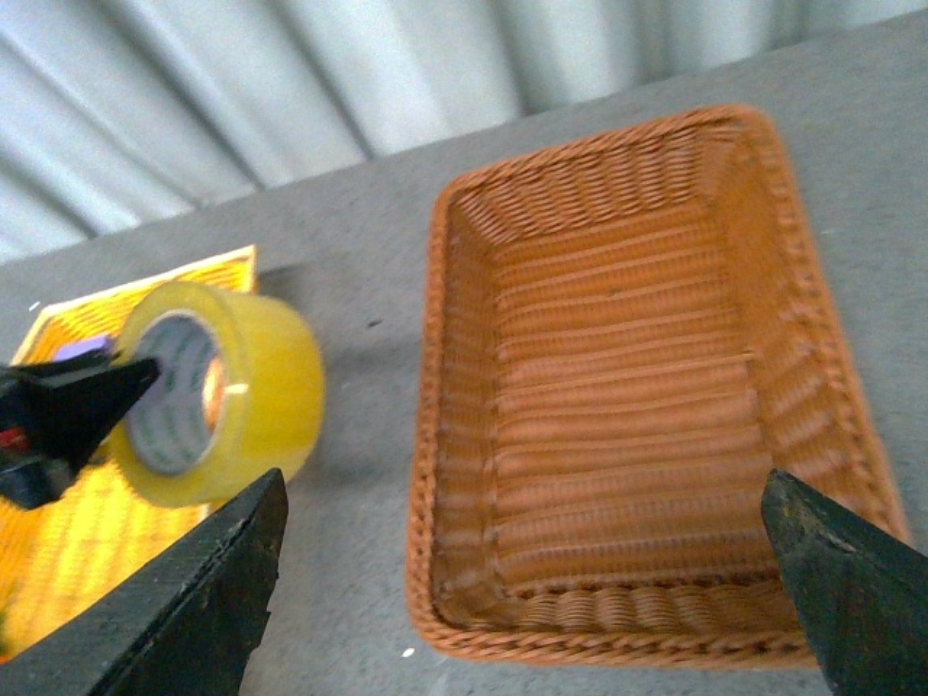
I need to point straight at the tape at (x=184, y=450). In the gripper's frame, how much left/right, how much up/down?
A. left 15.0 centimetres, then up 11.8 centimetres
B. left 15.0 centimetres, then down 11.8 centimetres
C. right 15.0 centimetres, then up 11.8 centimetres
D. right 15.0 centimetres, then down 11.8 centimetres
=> B.
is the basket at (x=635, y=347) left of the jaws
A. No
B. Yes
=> A.
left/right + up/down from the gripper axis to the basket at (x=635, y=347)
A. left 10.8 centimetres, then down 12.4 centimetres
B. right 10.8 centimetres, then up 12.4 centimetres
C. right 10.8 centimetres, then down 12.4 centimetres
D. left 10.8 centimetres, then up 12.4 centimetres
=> C.
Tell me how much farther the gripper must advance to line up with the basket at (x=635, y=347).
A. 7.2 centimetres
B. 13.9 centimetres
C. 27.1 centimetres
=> C.
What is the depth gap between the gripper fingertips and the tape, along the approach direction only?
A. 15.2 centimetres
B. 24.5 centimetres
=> A.
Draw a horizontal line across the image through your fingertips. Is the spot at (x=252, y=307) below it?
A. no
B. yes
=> A.
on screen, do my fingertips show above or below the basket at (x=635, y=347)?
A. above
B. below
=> B.
